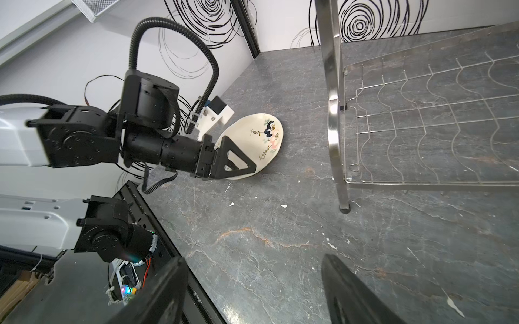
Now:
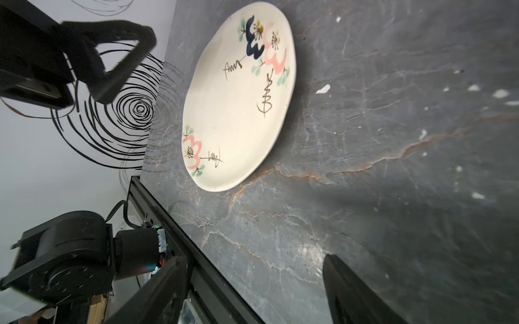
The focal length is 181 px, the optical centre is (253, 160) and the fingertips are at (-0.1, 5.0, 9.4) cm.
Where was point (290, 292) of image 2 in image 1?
[237, 293]
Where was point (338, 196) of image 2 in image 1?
[273, 254]
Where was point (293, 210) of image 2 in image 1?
[253, 253]
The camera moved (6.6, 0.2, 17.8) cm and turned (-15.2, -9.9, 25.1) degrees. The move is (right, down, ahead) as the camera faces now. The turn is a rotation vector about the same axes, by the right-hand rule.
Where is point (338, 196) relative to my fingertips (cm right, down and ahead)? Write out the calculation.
Match in image 1: (273, 254)
Lens distortion: small, but non-square pixels can throw off triangulation
Depth by eye: about 12.6 cm
Right of the camera = (x - centre x) * depth / focal length = (338 - 253) * 12.6 / 181 = 5.9 cm
Down from the camera = (y - centre y) * depth / focal length = (196 - 160) * 12.6 / 181 = 2.5 cm
Offset = (right, down, depth) - fingertips = (5.9, 2.5, 12.6) - (-0.1, 5.0, 9.4) = (6.0, -2.5, 3.2) cm
Would the fingertips close on that exact spot? no
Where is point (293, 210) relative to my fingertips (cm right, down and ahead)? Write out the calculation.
Match in image 1: (253, 253)
Lens distortion: small, but non-square pixels can throw off triangulation
Depth by eye: about 14.9 cm
Right of the camera: about 3.3 cm
Down from the camera: about 3.8 cm
Offset = (right, down, depth) - fingertips = (3.3, 3.8, 14.9) - (-0.1, 5.0, 9.4) = (3.4, -1.2, 5.5) cm
Would the fingertips close on that exact spot? no
